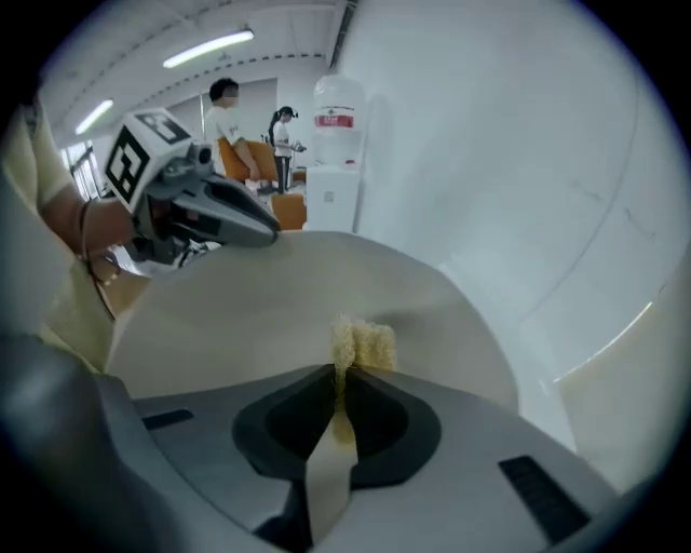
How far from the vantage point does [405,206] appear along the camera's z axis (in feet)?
1.502

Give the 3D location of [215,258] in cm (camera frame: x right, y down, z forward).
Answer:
(-13.6, -2.7, 15.0)

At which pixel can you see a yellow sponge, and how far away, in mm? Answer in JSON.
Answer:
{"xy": [364, 347], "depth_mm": 121}

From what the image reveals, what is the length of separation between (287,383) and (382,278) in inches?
5.80

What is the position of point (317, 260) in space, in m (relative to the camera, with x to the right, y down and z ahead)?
(-0.029, -0.027, 0.193)

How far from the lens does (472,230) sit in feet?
0.795

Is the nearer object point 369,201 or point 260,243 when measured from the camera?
point 260,243

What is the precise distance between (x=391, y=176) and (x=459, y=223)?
377 mm

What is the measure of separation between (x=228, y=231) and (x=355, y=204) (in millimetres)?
862

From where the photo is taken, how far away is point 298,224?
1587 millimetres

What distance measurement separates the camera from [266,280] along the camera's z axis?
0.180 meters

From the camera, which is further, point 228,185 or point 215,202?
point 228,185

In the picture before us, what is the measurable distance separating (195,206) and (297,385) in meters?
0.163

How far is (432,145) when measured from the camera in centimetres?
30.1

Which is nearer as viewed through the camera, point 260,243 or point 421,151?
point 260,243

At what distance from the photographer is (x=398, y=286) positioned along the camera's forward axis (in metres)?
0.179

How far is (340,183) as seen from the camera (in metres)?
0.789

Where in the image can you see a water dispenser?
(337,163)

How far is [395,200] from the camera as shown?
1.692ft
